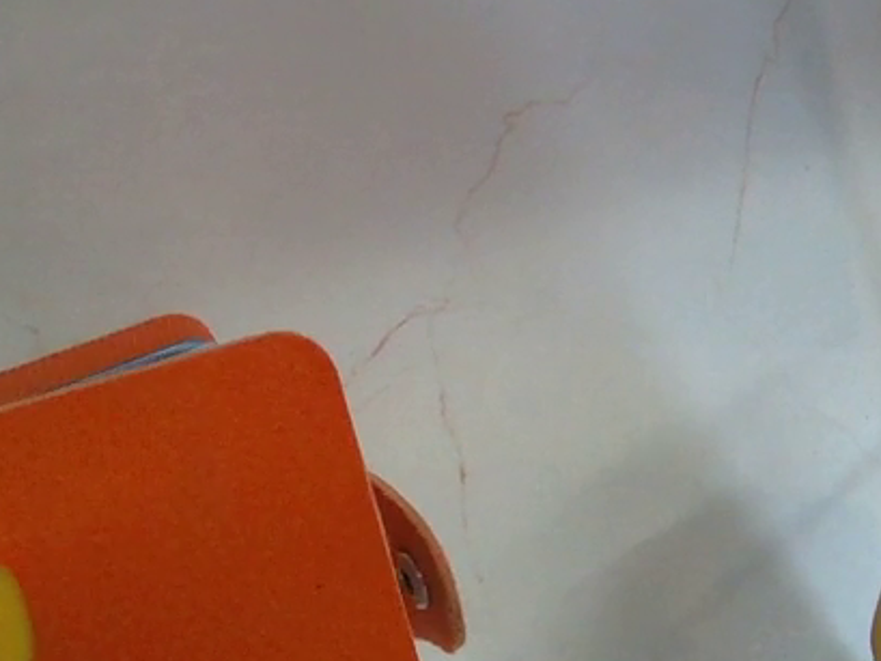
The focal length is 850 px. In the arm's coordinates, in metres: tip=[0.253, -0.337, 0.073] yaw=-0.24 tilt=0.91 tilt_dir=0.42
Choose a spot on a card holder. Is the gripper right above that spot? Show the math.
Card holder: at (110, 573)
Where the gripper would land: (343, 575)
Gap right in the image ≈ -0.024 m
Gap up in the image ≈ 0.003 m
Image right, in the arm's axes = (cos(yaw), sin(yaw)) = (cos(-0.24), sin(-0.24)) = (0.971, -0.238)
Image up, in the arm's axes = (-sin(yaw), cos(yaw)) = (0.238, 0.971)
Move = gap right × image right + gap up × image up = -0.024 × (0.971, -0.238) + 0.003 × (0.238, 0.971) = (-0.023, 0.009) m
Target = tip + move = (0.253, -0.337) + (-0.023, 0.009) = (0.230, -0.328) m
Length of the move = √((-0.023)² + 0.009²) = 0.025 m
Lined up (within 0.02 m)? 0.025 ≥ 0.02, so no
